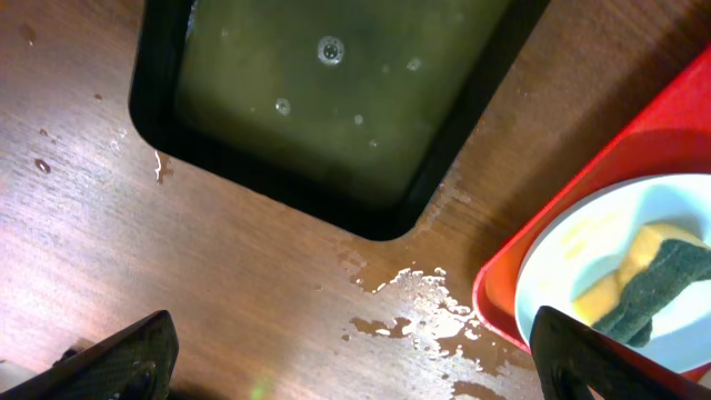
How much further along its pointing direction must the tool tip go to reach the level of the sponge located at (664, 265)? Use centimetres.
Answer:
12.8
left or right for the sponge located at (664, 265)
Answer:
right
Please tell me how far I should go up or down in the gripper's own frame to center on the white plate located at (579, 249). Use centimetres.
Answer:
down 8.2
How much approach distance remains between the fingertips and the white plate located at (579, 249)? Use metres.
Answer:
0.160
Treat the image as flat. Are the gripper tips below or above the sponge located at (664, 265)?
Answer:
below
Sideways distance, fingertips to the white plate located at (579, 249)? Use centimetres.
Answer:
right 17.1
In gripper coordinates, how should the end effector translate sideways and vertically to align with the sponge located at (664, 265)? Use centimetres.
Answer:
right 21.0 and down 7.4
